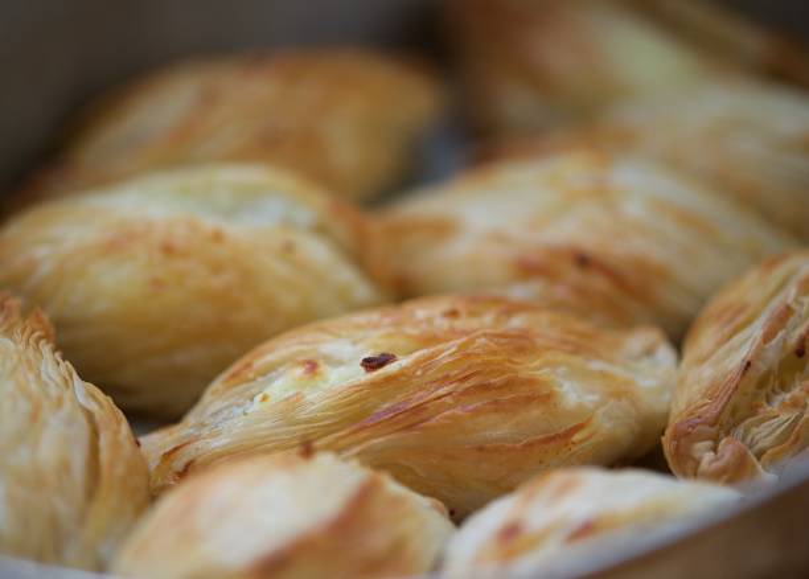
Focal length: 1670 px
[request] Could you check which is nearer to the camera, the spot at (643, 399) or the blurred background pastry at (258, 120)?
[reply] spot at (643, 399)
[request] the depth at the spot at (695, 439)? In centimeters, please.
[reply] 31.2
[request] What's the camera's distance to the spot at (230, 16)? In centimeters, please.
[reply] 50.4
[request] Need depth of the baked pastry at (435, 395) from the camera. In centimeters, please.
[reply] 31.3
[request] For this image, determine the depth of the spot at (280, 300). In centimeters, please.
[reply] 36.1
